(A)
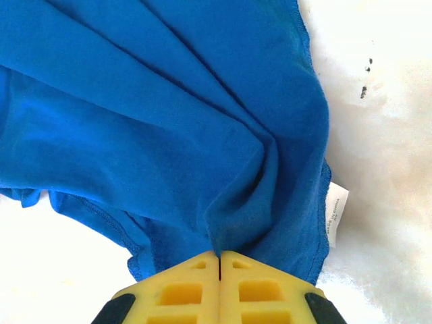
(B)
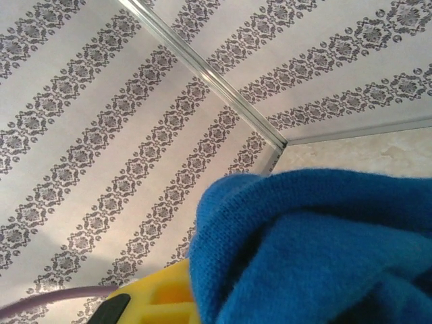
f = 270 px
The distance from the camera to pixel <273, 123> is 35.2 inches.
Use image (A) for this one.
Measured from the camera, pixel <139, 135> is 7.5 inches away.
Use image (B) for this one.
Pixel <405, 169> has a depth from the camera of 19.2 inches.
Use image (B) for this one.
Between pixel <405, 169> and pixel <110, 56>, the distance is 29.5 inches.
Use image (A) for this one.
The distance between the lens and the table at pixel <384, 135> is 5.2 inches.
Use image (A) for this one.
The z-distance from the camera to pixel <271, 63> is 5.9 inches.
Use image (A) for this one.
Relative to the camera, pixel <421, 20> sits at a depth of 5.0 inches.
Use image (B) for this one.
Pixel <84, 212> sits 27.2 inches from the camera.
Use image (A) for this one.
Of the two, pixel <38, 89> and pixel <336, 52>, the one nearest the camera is pixel <336, 52>.
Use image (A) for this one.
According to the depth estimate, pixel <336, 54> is 5.6 inches from the camera.
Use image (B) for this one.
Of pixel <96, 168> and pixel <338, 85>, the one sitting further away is pixel <96, 168>.
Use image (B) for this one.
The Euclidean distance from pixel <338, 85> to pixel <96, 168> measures 25.1 inches.
